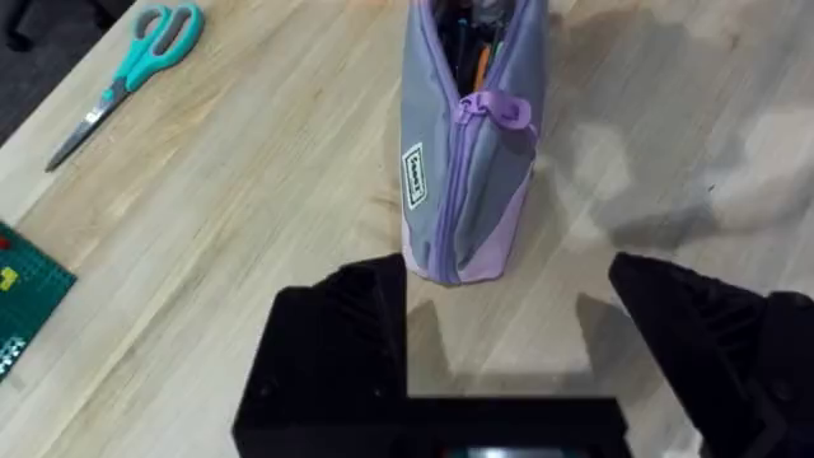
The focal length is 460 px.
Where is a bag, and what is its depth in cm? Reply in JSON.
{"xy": [464, 191], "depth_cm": 25.6}
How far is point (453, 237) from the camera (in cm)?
26.8
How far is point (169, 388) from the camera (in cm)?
33.9
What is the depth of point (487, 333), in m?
0.308
